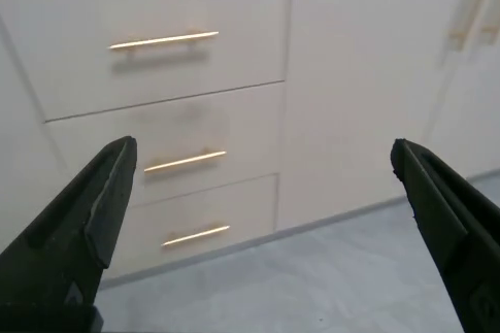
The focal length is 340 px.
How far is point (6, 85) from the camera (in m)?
0.465
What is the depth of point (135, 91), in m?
0.542
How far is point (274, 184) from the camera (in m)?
0.817
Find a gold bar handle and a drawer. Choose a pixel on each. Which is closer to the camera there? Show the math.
Gold bar handle: at (198, 36), depth ≈ 51.1 cm
Drawer: at (72, 12), depth ≈ 44.0 cm
Depths: 44.0 < 51.1
Answer: drawer
